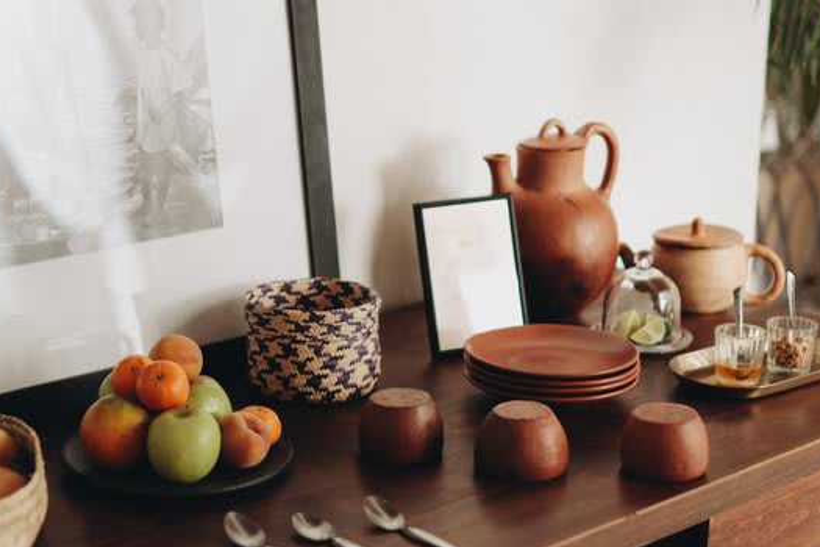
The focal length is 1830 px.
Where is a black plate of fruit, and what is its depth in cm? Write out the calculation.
Location: (171, 488)
Edges: (67, 468), (288, 466)
Size in pixels = sqrt((288 - 67)**2 + (468 - 466)**2) = 221 px
Physical size ~ 23.3 cm
Distance = focal length * physical size / size in pixels = 1830 * 23.3 / 221 = 192.9 cm
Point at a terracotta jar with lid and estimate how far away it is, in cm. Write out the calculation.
Location: (561, 218)
Edges: (553, 119), (566, 316)
Size in pixels = sqrt((566 - 553)**2 + (316 - 119)**2) = 197 px
Physical size ~ 25.7 cm
Distance = focal length * physical size / size in pixels = 1830 * 25.7 / 197 = 238.7 cm
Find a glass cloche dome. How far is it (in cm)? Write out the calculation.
Location: (645, 308)
Edges: (633, 252), (664, 352)
Size in pixels = sqrt((664 - 633)**2 + (352 - 252)**2) = 105 px
Physical size ~ 13.2 cm
Distance = focal length * physical size / size in pixels = 1830 * 13.2 / 105 = 230.1 cm
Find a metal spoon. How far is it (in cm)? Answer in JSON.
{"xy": [420, 535], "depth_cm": 182.2}
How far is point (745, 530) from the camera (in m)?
1.996
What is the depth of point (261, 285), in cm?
223.8
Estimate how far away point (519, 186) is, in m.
2.403
